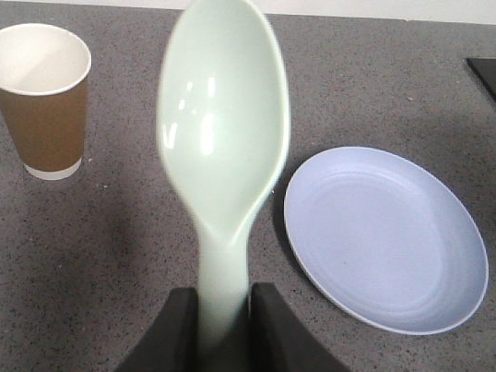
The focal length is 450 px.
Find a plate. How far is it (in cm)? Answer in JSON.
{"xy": [384, 240], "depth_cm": 49.6}
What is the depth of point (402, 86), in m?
0.68
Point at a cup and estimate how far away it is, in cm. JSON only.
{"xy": [38, 98], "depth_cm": 36.0}
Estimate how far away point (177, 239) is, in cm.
45.5
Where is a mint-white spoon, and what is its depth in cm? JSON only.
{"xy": [221, 139], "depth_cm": 13.3}
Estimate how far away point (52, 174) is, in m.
0.46
